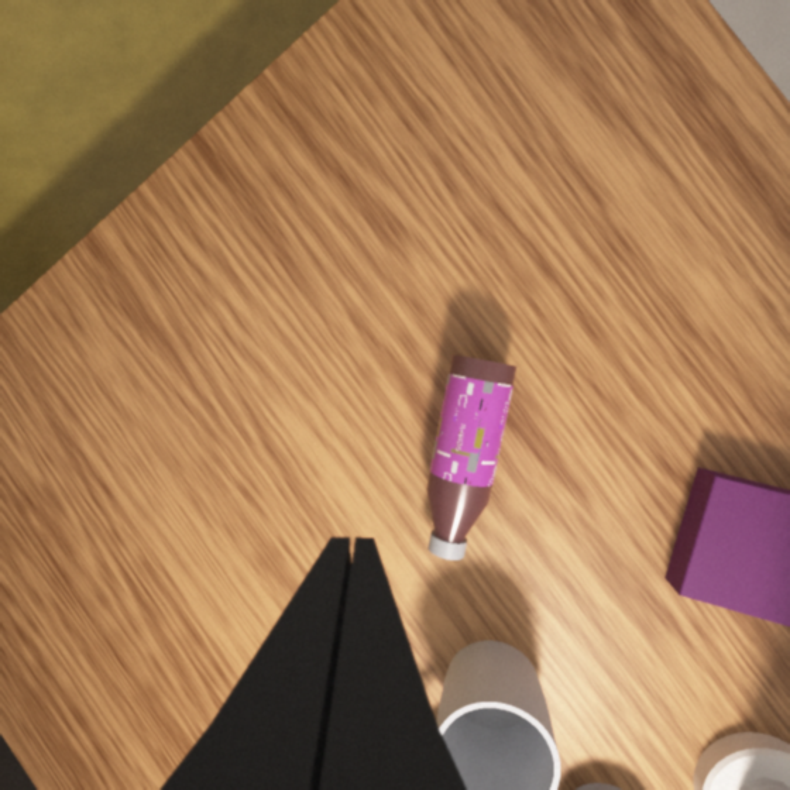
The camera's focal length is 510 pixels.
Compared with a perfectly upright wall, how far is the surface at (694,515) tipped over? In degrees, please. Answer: 0 degrees
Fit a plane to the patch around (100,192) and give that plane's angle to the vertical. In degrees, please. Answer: 0 degrees
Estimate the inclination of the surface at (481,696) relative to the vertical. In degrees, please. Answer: 1 degree
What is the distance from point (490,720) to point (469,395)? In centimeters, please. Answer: 28.6 cm
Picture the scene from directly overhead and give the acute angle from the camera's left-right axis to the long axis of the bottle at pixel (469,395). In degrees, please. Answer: 79 degrees
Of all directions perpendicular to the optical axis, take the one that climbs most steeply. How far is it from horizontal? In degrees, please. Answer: 10 degrees
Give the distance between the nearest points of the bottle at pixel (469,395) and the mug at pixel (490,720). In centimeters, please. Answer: 8.2 cm
